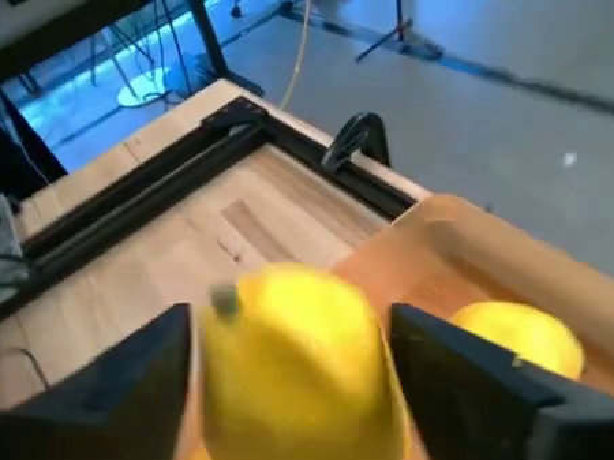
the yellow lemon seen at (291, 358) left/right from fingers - 0.4cm left
